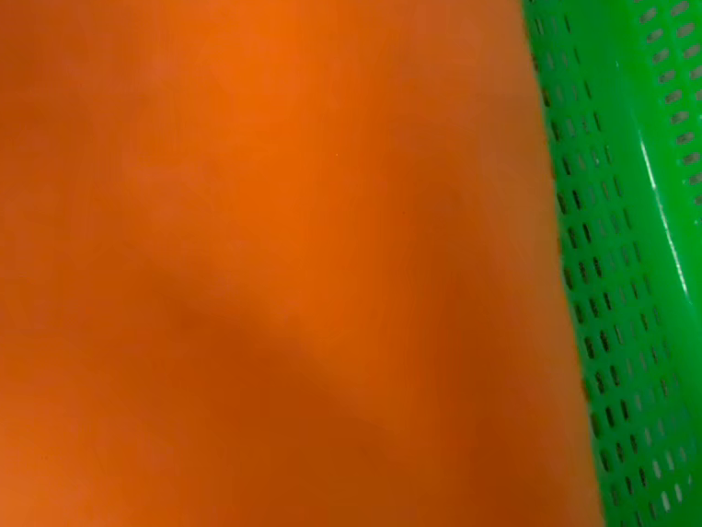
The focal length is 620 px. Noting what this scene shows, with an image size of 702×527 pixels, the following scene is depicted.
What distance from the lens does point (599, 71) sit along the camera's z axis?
191 millimetres

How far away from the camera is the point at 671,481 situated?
0.568ft

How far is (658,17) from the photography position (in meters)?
0.175

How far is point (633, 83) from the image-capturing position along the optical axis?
0.619 feet

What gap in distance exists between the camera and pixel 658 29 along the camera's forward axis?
0.176 meters

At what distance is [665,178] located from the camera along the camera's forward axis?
0.184 metres

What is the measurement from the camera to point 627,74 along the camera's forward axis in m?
0.190
